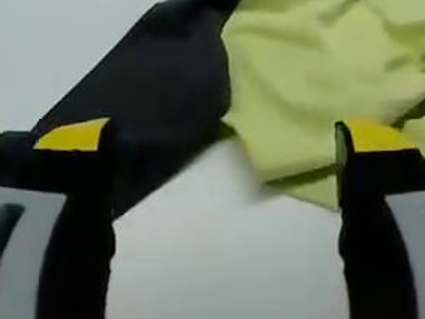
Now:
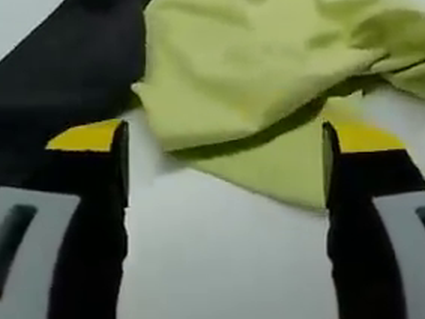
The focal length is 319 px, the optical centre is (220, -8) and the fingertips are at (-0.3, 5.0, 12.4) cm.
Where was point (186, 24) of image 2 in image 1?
[264, 49]
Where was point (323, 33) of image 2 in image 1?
[395, 57]
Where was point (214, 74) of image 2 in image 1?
[301, 101]
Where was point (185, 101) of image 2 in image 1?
[277, 130]
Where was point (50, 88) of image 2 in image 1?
[132, 119]
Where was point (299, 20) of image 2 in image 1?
[371, 43]
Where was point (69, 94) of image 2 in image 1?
[155, 125]
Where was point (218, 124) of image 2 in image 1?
[311, 151]
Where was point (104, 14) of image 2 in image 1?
[179, 40]
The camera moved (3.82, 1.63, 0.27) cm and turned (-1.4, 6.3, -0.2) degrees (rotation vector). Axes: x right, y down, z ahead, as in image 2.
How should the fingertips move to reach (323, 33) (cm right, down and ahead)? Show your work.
Match in image 1: (395, 57)
Lens distortion: too large to triangulate
Depth by eye ≈ 25.7 cm
Right of the camera ≈ 8.7 cm
Down from the camera ≈ 3.5 cm
From the fingertips = (right, down, depth) − fingertips = (8.7, 3.5, 25.7) − (-0.3, 5.0, 12.4) = (9.0, -1.5, 13.3) cm
Between the fingers? no
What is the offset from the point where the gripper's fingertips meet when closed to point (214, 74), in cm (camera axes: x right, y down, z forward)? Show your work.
Match in image 1: (301, 101)
Lens distortion: too large to triangulate
Depth by eye ≈ 22.8 cm
Right of the camera ≈ -0.5 cm
Down from the camera ≈ 6.0 cm
From the fingertips = (right, down, depth) − fingertips = (-0.5, 6.0, 22.8) − (-0.3, 5.0, 12.4) = (-0.2, 1.0, 10.4) cm
Between the fingers? no
